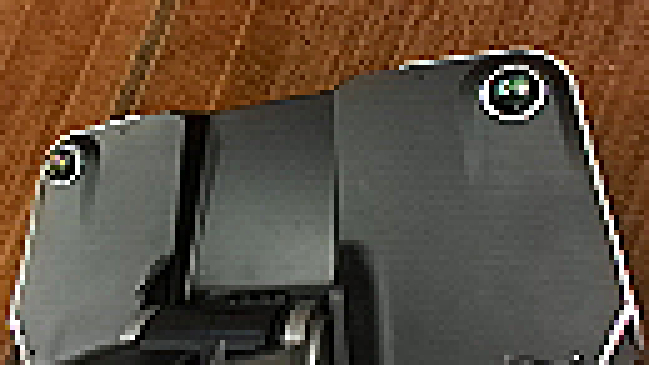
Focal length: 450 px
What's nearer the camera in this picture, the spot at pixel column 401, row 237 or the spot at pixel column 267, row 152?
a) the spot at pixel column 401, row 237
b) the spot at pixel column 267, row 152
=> a
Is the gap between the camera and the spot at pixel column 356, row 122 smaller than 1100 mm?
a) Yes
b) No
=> a
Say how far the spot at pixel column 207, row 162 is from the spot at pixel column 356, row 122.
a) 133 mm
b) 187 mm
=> b
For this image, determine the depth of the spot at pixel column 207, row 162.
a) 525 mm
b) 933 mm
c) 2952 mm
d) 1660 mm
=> a
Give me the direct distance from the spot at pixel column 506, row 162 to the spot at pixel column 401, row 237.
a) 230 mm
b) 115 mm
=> b
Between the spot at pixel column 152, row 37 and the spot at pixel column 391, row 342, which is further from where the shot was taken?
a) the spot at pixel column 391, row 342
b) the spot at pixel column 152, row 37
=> b
